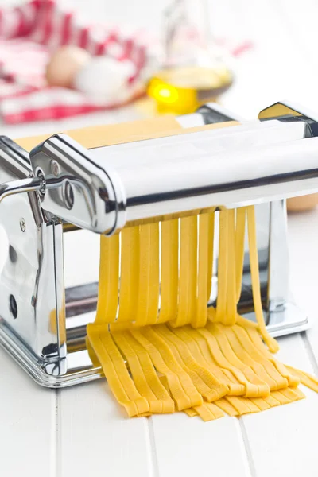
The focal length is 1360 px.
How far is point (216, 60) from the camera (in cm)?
122.8
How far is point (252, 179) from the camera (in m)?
0.813
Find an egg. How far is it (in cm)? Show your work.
Location: (105, 79)
Endpoints: (74, 82), (134, 73)
Span in pixels = √((134 - 74)² + (82 - 73)²) = 61 px
Physical span ≈ 5.7 cm
Distance from the camera = focal length · physical span / span in pixels = 1360 · 5.7 / 61 = 127.1 cm
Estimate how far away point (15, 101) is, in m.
1.256
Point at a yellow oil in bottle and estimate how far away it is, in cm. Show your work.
Location: (188, 87)
Endpoints: (149, 95), (232, 77)
Span in pixels = √((232 - 149)² + (95 - 77)²) = 85 px
Physical span ≈ 7.5 cm
Distance from the camera = focal length · physical span / span in pixels = 1360 · 7.5 / 85 = 120.0 cm
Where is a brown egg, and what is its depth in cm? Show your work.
Location: (66, 65)
Endpoints: (48, 83), (82, 48)
Span in pixels = √((82 - 48)² + (83 - 48)²) = 49 px
Physical span ≈ 4.6 cm
Distance from the camera = focal length · physical span / span in pixels = 1360 · 4.6 / 49 = 127.7 cm
